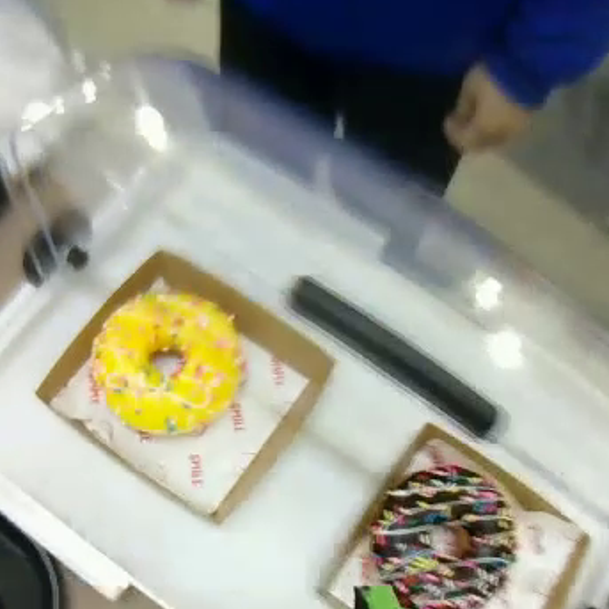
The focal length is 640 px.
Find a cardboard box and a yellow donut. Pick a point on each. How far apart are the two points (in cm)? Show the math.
Cardboard box: at (268, 332), depth ≈ 41.4 cm
Yellow donut: at (158, 324), depth ≈ 39.4 cm
Offset across the image ≈ 6.9 cm
Depth offset = 41.4 - 39.4 = 2.0 cm
Total distance = √(offset across the image² + depth offset²) = √(6.9² + 2.0²) = 7.2 cm
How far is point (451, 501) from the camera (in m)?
0.360
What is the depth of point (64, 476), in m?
0.400
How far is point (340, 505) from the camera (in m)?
0.398
